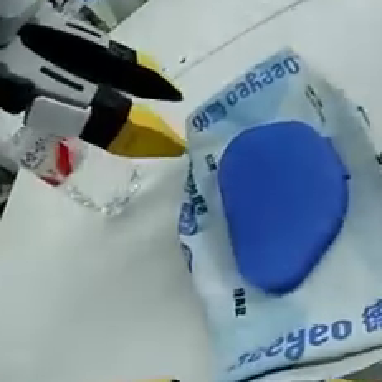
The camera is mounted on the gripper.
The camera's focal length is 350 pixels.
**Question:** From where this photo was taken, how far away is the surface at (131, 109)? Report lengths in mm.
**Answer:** 199 mm

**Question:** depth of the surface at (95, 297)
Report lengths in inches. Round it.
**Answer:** 11 in

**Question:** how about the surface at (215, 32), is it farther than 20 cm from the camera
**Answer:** yes

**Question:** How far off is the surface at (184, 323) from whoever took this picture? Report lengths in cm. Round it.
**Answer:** 21 cm

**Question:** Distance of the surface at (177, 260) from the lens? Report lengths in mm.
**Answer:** 241 mm

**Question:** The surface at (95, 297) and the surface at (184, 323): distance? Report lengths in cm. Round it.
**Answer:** 11 cm

